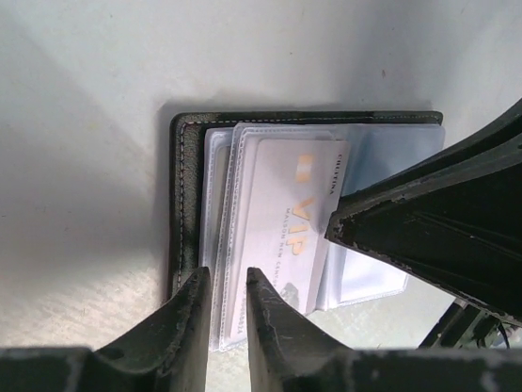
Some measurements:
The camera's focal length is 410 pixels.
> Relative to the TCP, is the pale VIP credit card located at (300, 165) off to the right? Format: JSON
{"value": true}
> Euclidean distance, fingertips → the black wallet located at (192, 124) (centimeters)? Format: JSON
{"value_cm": 5.6}
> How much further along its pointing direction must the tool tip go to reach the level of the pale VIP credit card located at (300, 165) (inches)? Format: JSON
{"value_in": 1.6}
